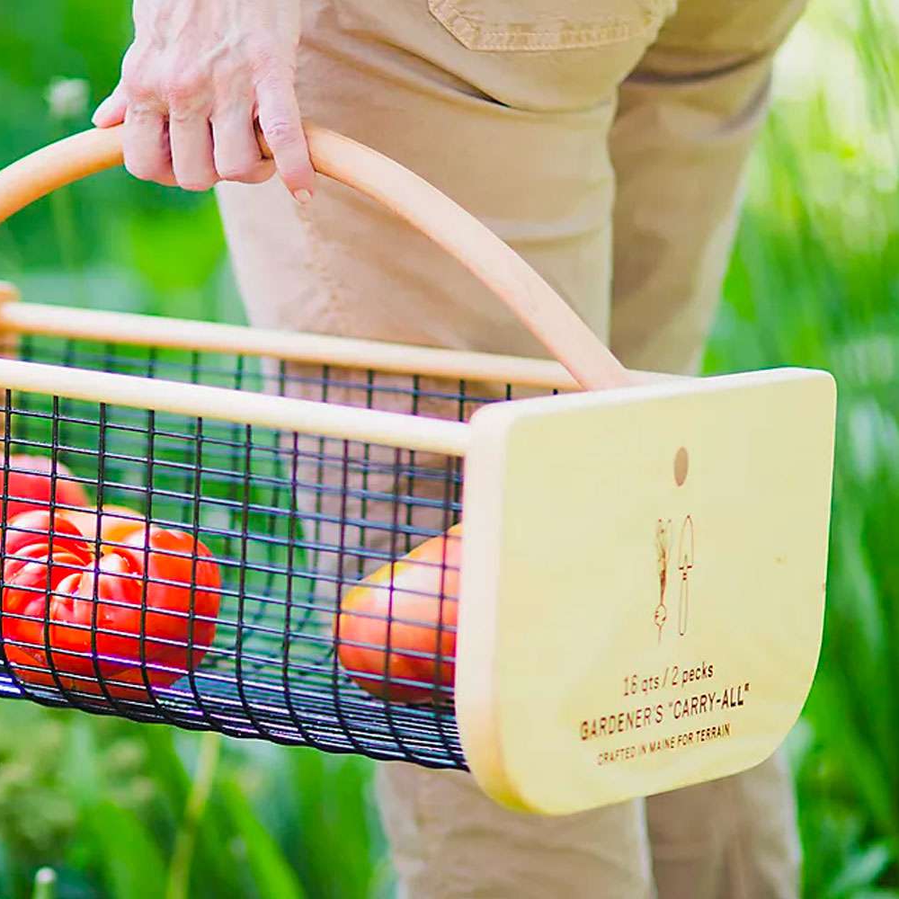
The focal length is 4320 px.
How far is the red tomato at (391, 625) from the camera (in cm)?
179.3
